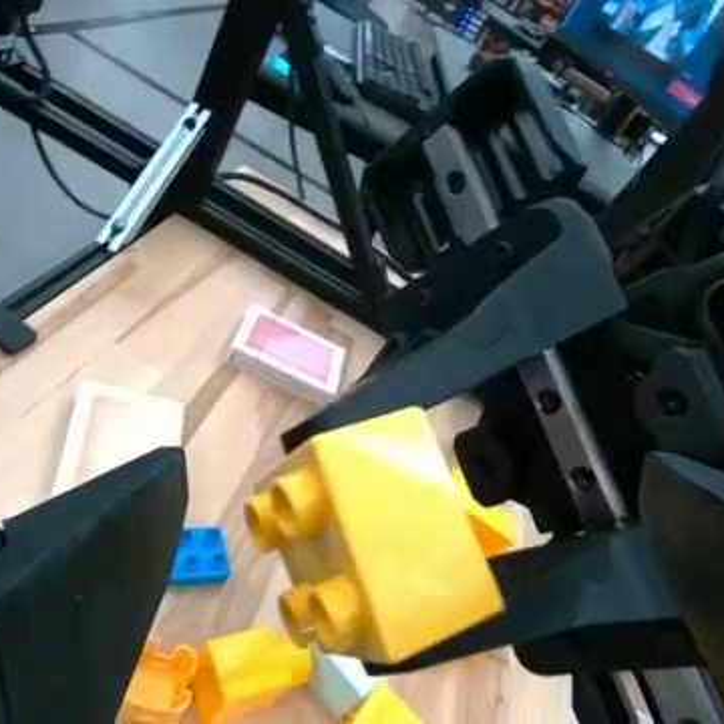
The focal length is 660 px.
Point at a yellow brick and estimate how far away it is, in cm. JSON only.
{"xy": [358, 513], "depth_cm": 9.4}
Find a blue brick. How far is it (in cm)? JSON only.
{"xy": [202, 566], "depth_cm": 37.2}
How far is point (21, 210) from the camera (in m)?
1.937
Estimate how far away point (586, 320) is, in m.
0.138
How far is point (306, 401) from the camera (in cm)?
53.6
